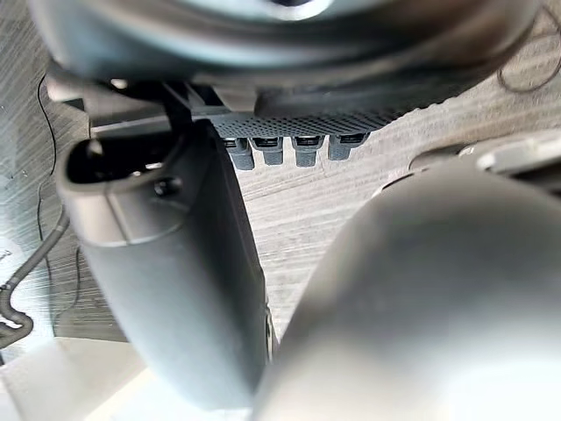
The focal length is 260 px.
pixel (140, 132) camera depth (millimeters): 52
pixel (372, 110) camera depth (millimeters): 67
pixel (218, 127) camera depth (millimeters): 82
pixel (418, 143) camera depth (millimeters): 544
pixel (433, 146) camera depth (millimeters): 535
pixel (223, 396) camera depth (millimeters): 64
